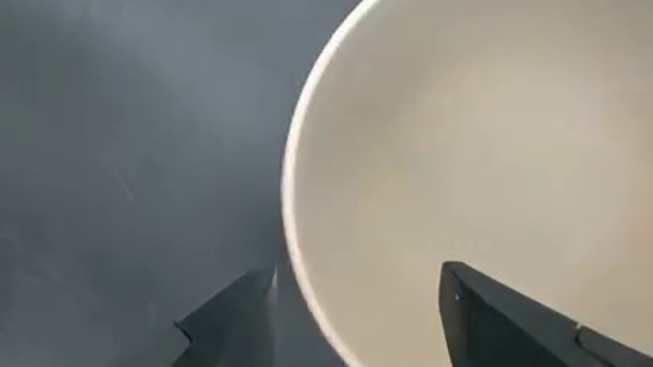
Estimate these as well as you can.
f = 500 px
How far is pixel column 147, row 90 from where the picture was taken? It's roughly 21.4 cm from the lens.
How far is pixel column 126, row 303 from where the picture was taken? It's roughly 21.2 cm from the lens.
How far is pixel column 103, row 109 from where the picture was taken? It's roughly 21.5 cm from the lens.
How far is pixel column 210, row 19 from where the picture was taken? It's roughly 21.3 cm from the lens.
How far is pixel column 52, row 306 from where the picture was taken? It's roughly 21.4 cm from the lens.
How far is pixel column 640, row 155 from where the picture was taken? It's roughly 17.3 cm from the lens.
